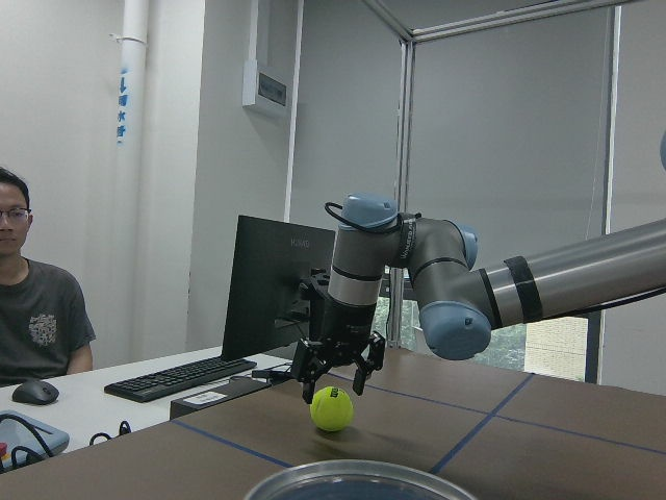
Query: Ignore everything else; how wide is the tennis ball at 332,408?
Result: Somewhere near 2.7 inches.
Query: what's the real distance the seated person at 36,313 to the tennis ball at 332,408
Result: 47.1 inches or so.
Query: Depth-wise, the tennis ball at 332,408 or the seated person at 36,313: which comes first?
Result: That would be the tennis ball.
